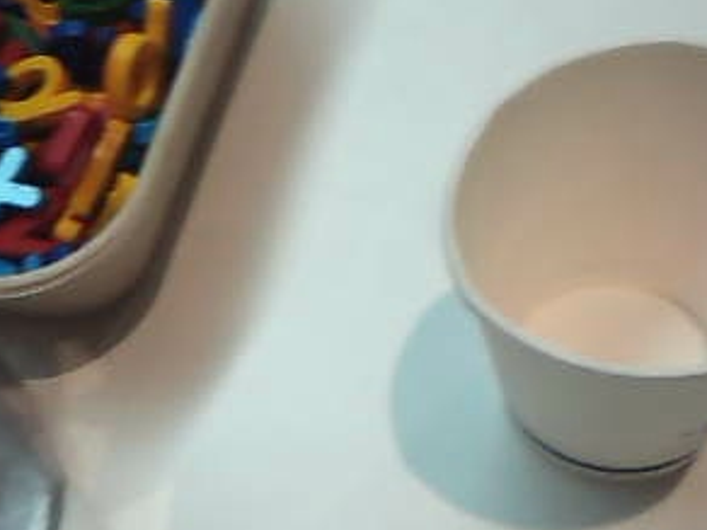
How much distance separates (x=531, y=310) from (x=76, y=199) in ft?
0.421

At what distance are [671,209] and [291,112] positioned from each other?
0.123m

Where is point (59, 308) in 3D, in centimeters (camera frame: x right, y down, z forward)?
(-8.0, 1.1, 29.2)

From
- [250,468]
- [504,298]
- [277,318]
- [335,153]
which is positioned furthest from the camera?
[335,153]

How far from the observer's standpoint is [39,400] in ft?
0.977

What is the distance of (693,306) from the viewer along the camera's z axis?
28.0 cm

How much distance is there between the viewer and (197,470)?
0.282m

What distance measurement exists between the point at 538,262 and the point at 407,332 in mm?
43

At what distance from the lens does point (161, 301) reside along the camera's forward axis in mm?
309

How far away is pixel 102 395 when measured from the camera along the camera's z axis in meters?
0.296

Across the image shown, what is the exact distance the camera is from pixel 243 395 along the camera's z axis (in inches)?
11.47

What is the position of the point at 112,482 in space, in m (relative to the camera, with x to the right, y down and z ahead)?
(-0.064, 0.058, 0.283)

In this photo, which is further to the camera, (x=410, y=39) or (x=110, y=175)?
(x=410, y=39)

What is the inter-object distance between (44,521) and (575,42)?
0.202 m

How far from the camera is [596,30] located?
0.335 meters

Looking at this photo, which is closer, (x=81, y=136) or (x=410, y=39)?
(x=81, y=136)

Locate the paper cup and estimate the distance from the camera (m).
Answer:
(657, 255), 0.275 m

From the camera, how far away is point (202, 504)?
0.278 metres
